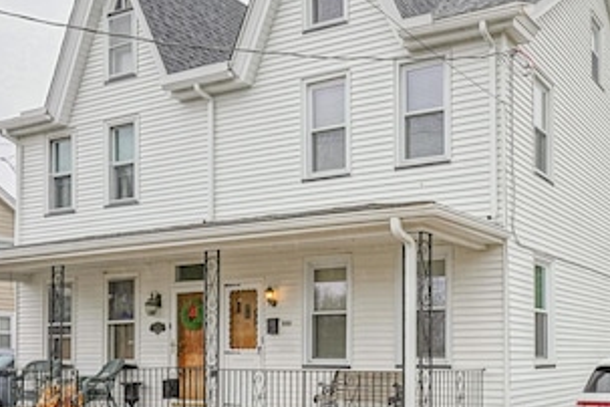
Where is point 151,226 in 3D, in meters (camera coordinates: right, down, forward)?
(-2.85, 0.43, 16.27)

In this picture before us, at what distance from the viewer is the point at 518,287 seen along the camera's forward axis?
1251 centimetres

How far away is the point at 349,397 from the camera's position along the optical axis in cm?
1300

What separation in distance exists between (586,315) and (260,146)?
6.95 metres

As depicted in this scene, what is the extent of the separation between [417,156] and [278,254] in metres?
2.94

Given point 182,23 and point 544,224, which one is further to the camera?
point 182,23

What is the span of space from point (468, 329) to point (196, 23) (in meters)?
9.04

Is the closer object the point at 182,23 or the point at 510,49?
the point at 510,49

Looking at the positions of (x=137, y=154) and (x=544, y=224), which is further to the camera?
(x=137, y=154)

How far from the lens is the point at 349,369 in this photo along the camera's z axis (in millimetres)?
13381

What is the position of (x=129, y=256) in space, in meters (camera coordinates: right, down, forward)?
(-2.90, 0.89, 14.48)

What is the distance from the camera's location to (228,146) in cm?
1541

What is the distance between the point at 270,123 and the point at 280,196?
1324mm

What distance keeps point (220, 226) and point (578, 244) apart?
690 cm

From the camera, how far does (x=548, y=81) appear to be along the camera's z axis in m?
14.1

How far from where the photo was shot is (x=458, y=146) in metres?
12.8

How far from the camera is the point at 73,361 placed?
1718 centimetres

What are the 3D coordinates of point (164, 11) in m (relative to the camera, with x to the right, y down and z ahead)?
(-2.78, -3.83, 17.23)

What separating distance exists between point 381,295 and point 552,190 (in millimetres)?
3495

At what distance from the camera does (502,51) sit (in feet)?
41.3

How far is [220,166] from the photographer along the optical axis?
15.5m
